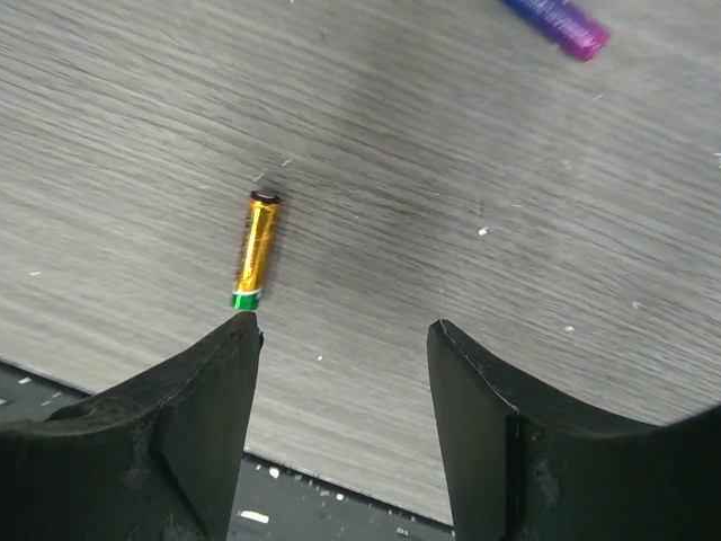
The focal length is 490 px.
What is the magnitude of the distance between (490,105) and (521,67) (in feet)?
0.044

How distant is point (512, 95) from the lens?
0.149 metres

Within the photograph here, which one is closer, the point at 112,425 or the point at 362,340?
the point at 112,425

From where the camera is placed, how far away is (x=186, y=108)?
158mm

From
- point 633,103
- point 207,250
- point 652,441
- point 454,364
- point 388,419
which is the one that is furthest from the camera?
point 388,419

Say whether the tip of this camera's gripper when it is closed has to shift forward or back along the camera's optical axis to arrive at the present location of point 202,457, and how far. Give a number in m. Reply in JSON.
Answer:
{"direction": "back", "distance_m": 0.057}

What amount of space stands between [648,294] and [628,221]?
29mm

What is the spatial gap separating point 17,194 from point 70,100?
0.043 metres

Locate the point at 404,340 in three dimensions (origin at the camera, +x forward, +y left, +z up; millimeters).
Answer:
(184, -17, -26)

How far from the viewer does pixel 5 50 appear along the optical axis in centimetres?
15.6

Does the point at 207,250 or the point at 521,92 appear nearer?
the point at 521,92

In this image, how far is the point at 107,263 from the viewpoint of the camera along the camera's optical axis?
0.596 feet

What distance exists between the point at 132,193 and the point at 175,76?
0.044m

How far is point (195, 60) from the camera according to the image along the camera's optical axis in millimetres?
152

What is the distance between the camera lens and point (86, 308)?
0.622 ft

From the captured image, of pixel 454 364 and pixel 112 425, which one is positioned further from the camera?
pixel 454 364

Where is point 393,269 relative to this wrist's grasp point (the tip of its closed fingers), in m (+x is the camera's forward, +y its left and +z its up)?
(0.024, -0.017, 0.018)

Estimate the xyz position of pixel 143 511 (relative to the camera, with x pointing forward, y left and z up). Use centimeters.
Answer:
(6.7, 3.0, -3.4)

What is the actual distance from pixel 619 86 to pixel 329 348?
0.428 ft

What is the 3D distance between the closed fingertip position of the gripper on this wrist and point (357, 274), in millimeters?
31

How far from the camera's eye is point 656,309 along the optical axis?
17.1 centimetres

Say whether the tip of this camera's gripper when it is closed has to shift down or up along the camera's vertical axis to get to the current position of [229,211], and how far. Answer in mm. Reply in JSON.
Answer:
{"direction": "up", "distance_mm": 38}

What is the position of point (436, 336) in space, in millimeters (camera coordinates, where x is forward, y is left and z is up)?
(134, -21, -18)

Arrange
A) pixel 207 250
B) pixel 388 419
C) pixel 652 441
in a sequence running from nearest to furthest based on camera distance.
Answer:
pixel 652 441
pixel 207 250
pixel 388 419

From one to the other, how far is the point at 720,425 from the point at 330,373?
16.2cm

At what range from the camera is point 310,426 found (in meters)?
0.203

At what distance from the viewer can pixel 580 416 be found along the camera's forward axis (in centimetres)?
7.4
